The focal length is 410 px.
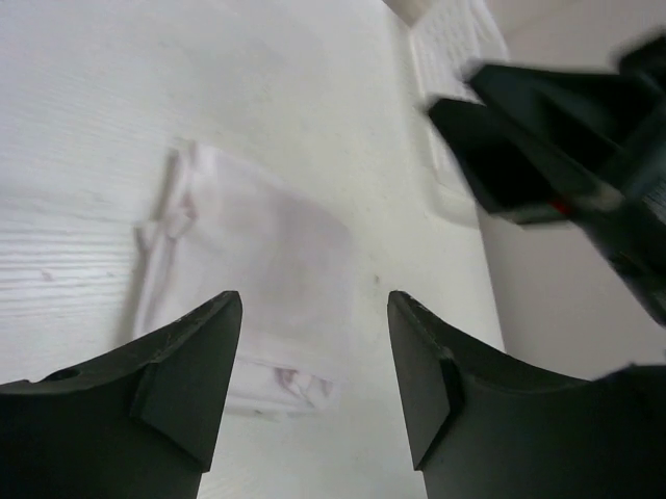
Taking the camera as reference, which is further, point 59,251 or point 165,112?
point 165,112

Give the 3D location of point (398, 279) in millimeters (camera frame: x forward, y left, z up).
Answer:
(470, -84, -27)

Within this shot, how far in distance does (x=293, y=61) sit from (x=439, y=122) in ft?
0.723

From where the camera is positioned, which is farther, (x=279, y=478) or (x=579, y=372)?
(x=579, y=372)

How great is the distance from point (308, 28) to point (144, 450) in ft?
1.492

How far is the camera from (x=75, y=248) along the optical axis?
8.37 inches

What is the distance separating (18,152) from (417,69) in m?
0.591

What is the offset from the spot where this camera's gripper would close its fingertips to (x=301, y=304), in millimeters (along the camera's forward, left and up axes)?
(187, 15, -24)

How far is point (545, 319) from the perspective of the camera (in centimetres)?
71.6

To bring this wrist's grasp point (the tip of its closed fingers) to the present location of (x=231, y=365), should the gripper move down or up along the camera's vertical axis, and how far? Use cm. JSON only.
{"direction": "down", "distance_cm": 2.2}

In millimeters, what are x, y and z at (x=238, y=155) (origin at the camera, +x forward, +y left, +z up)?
(317, 68, 78)

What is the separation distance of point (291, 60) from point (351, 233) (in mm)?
180

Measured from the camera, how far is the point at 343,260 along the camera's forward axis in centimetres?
39.6

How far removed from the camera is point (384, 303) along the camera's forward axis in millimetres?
437

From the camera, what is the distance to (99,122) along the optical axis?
0.237 metres

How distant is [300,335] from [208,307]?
210mm

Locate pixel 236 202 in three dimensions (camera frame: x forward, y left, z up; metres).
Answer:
(0.306, 0.067, 0.040)

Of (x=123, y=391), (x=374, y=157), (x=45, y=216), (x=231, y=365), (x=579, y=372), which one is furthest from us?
(x=579, y=372)

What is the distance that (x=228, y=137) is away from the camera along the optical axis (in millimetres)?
313

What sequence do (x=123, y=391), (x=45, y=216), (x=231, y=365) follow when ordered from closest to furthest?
(x=123, y=391), (x=231, y=365), (x=45, y=216)

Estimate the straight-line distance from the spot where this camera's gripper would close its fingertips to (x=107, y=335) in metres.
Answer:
0.133

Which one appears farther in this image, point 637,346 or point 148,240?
point 637,346

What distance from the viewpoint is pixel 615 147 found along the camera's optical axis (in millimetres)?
187

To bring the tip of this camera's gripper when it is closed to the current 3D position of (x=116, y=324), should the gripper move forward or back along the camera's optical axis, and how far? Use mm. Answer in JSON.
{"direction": "forward", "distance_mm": 71}

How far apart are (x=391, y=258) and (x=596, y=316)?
1.431 ft

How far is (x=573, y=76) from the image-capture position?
19.1 cm

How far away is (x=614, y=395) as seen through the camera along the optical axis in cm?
3.8
